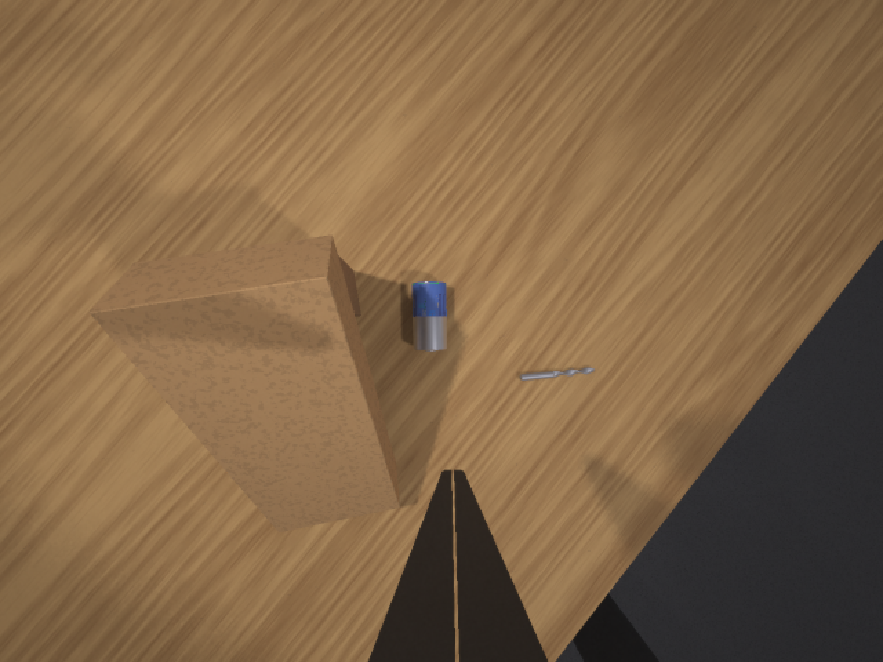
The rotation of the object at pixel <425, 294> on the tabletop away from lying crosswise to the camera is 89°.
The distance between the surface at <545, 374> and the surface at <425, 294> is 4.6 inches.
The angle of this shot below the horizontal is 85°.
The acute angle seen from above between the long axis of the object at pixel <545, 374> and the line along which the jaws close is 4°.
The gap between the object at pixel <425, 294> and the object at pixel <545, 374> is 2.5 inches.
